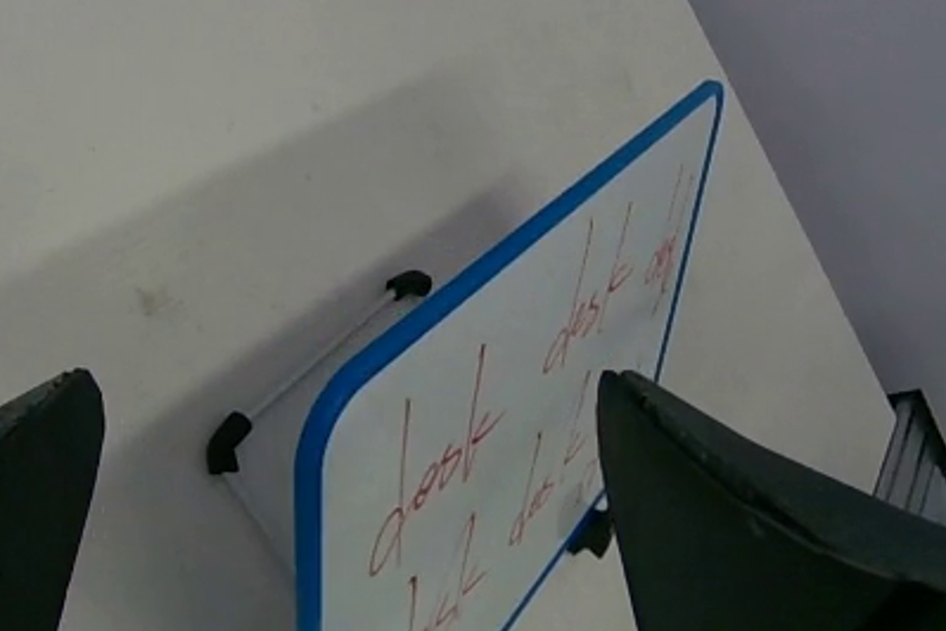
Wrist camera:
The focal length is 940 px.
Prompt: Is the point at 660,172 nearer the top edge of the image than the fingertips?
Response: Yes.

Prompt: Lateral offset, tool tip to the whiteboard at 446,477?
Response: About 0.024 m right, I think.

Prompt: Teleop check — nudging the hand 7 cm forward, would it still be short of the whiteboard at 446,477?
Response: No

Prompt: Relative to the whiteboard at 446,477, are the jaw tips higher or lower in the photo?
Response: The jaw tips are higher in the photo.

